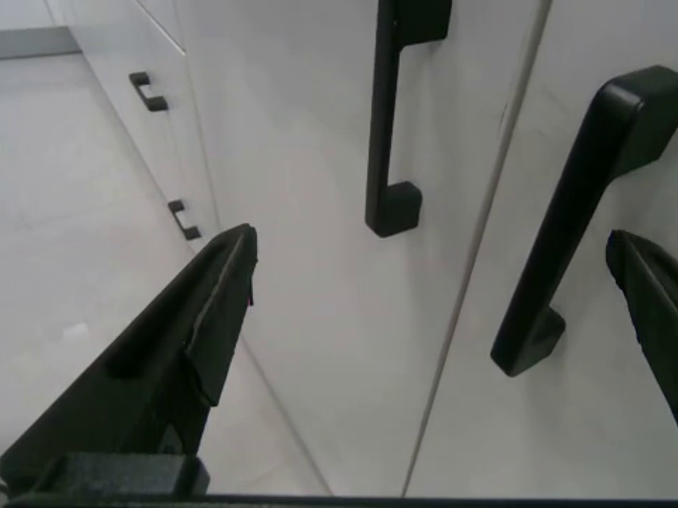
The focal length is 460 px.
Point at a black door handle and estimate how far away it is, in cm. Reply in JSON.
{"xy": [639, 105], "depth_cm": 9.2}
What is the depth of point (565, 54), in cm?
12.2
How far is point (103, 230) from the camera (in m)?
1.001
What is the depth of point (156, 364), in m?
0.078
